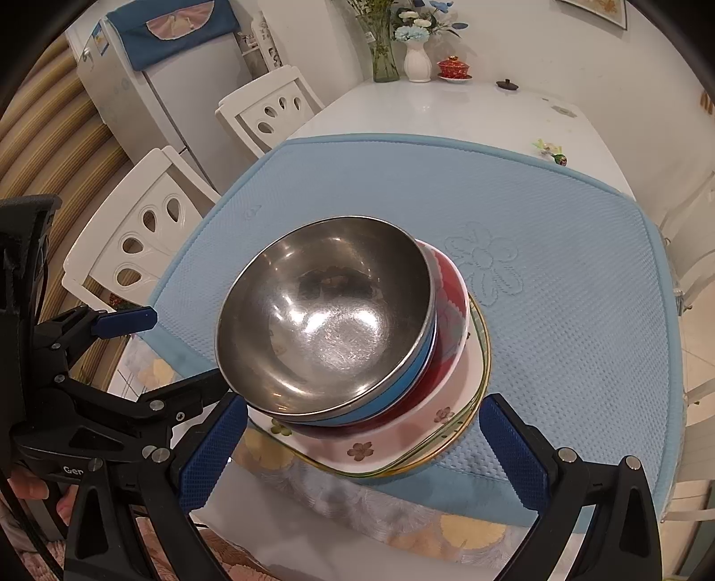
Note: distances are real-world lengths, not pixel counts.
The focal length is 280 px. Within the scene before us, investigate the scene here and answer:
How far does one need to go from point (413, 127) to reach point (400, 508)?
1.979ft

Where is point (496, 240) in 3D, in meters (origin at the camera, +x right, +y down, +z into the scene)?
(0.157, -0.085, 0.281)

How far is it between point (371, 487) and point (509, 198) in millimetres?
374

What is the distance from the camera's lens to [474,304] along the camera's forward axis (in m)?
0.229

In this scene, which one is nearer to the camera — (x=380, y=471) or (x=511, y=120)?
(x=380, y=471)

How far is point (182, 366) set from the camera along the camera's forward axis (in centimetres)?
27.9

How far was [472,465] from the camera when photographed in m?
0.184

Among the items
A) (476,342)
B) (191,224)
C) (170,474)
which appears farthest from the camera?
(191,224)

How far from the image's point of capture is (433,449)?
0.570 ft

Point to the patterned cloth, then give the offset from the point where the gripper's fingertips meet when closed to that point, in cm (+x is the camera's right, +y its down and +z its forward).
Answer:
[357, 500], offset (-0.3, 11.5, 5.8)

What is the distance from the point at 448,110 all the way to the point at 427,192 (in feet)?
1.207

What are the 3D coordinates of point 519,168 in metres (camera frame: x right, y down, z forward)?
(0.253, -0.231, 0.336)

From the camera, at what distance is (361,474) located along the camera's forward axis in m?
0.160

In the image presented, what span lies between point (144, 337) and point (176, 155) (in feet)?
1.318

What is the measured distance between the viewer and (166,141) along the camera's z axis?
0.702m

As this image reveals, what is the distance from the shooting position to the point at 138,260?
40.6cm

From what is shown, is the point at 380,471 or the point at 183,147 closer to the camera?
the point at 380,471

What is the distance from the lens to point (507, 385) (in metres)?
0.208
